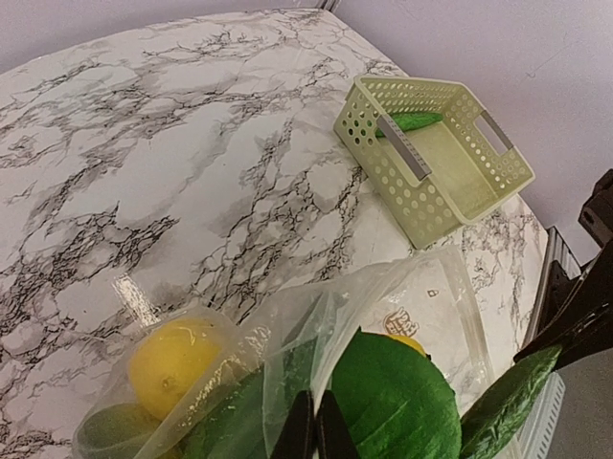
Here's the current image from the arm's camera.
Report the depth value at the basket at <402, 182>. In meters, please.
0.338m
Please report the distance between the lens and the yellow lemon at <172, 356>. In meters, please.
0.148m
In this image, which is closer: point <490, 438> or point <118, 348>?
point <490, 438>
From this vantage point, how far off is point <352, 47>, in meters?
0.557m
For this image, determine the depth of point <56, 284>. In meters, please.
0.195m
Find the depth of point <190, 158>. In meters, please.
0.296m
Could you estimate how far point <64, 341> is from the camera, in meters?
0.180m
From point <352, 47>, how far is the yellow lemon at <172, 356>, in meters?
0.614m
